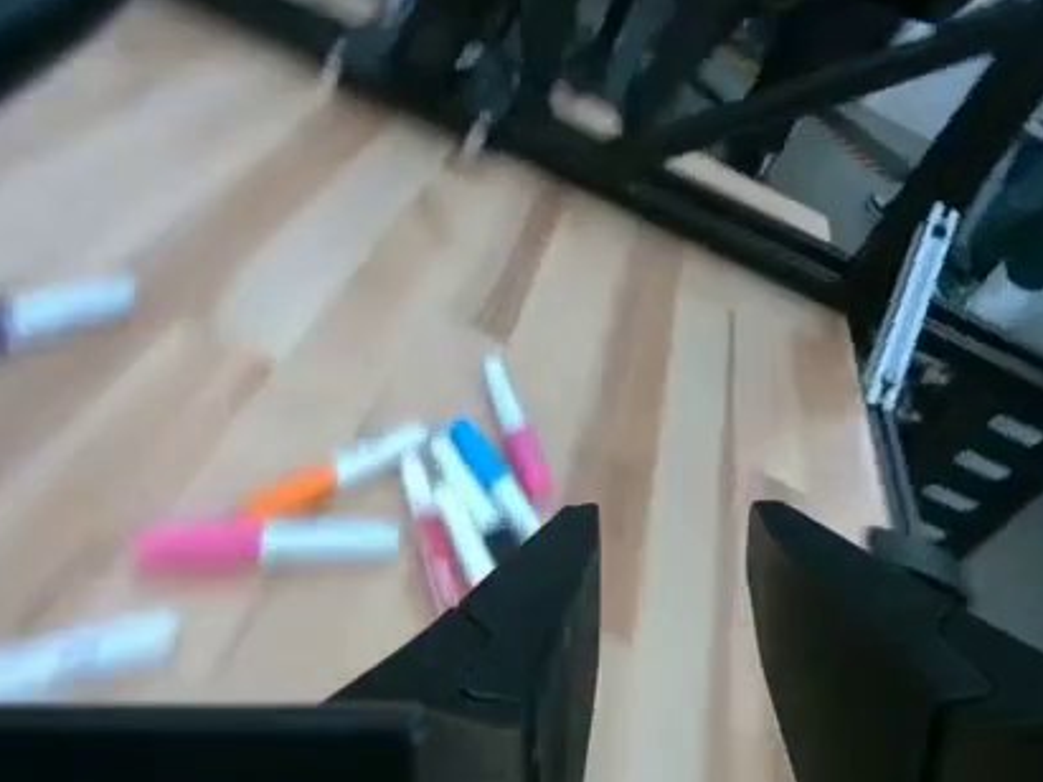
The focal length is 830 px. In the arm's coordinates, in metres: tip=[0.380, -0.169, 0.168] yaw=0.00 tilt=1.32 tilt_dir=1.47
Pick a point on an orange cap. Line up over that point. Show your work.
Orange cap: pixel (305, 491)
Where the gripper would land: below the picture
Gap right in the picture ≈ -0.067 m
Gap up in the picture ≈ 0.147 m
Picture right, in the arm's axes = (cos(yaw), sin(yaw)) = (cos(0.00), sin(0.00)) = (1.000, 0.000)
Picture up, in the arm's axes = (-sin(yaw), cos(yaw)) = (0.000, 1.000)
Move = gap right * picture right + gap up * picture up = -0.067 * (1.000, 0.000) + 0.147 * (0.000, 1.000) = (-0.067, 0.147) m
Target = tip + move = (0.380, -0.169) + (-0.067, 0.147) = (0.313, -0.022) m
Length of the move = sqrt((-0.067)^2 + 0.147^2) = 0.162 m
Lined up before moving (within 0.02 m)? 0.162 >= 0.02, so no
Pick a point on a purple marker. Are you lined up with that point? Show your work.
Purple marker: pixel (39, 316)
Where the gripper would land: below the picture
Gap right in the picture ≈ -0.182 m
Gap up in the picture ≈ 0.191 m
Picture right, in the arm's axes = (cos(yaw), sin(yaw)) = (cos(0.00), sin(0.00)) = (1.000, 0.000)
Picture up, in the arm's axes = (-sin(yaw), cos(yaw)) = (0.000, 1.000)
Move = gap right * picture right + gap up * picture up = -0.182 * (1.000, 0.000) + 0.191 * (0.000, 1.000) = (-0.182, 0.191) m
Target = tip + move = (0.380, -0.169) + (-0.182, 0.191) = (0.198, 0.022) m
Length of the move = sqrt((-0.182)^2 + 0.191^2) = 0.264 m
Lined up (within 0.02 m)? 0.264 >= 0.02, so no
